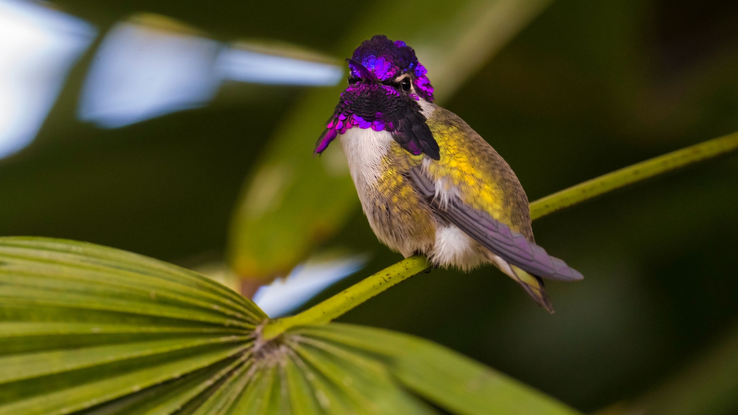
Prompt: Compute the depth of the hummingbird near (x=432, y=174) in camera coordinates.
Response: 15.3 cm

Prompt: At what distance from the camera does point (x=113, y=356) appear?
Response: 12.4 cm

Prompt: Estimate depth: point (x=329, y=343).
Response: 12.1 cm

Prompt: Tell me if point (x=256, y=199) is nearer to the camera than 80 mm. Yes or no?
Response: no

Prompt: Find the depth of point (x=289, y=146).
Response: 19.2 cm

